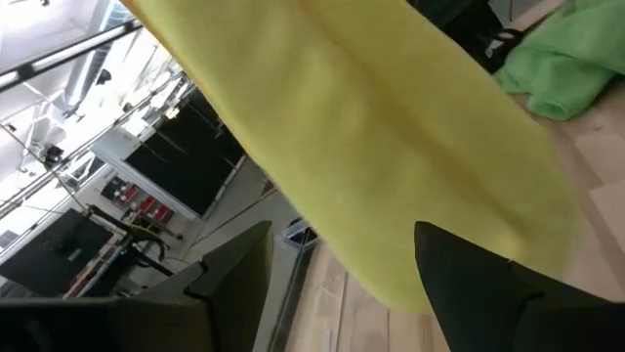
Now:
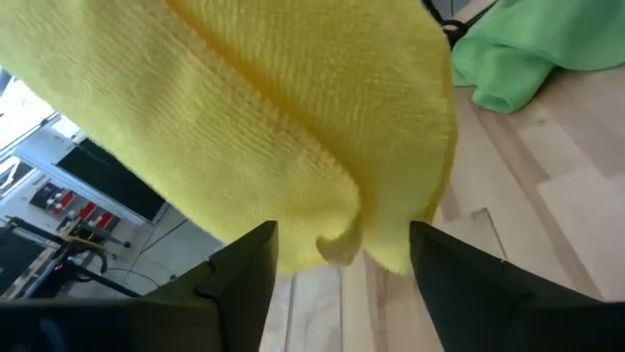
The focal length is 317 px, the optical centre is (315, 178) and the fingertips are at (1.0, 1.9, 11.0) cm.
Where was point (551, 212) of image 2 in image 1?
[602, 217]
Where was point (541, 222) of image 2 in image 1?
[591, 226]
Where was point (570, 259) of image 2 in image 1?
[620, 261]
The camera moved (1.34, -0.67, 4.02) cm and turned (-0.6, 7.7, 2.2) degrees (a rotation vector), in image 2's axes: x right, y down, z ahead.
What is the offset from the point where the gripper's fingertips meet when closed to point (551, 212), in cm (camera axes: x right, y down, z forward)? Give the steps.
Match in image 1: (602, 217)
Lens distortion: small
Without the rotation = (602, 217) rotated by (0.6, -7.7, -2.2) degrees = (533, 201)
Shift in x = 533 - 551 = -18 px
Pixels from centre = 533 - 315 = 218 px
Depth = (focal length * move right - pixels from centre * move ahead) / shift = (317 * 1.34 - 218 * 4.02) / (-18) = (424.78 - 876.36) / (-18) = -451.58 / (-18) = 25.1 cm
Right of the camera ~ 18.9 cm
Down from the camera ~ 2.7 cm
From the fingertips = (right, down, depth) - fingertips = (18.9, 2.7, 25.1) - (1.0, 1.9, 11.0) = (17.9, 0.8, 14.1) cm
Would closing now pinch that exact spot? no
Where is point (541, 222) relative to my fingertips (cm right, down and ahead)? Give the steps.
Match in image 1: (591, 226)
Lens distortion: small
Without the rotation = (591, 226) rotated by (0.6, -7.7, -2.2) degrees = (525, 209)
Shift in x = 525 - 541 = -16 px
Pixels from centre = 525 - 315 = 210 px
Depth = (focal length * move right - pixels from centre * move ahead) / shift = (317 * 1.34 - 210 * 4.02) / (-16) = (424.78 - 844.2) / (-16) = -419.42 / (-16) = 26.2 cm
Right of the camera ~ 18.9 cm
Down from the camera ~ 3.6 cm
From the fingertips = (right, down, depth) - fingertips = (18.9, 3.6, 26.2) - (1.0, 1.9, 11.0) = (17.9, 1.7, 15.2) cm
Would closing now pinch that exact spot? no
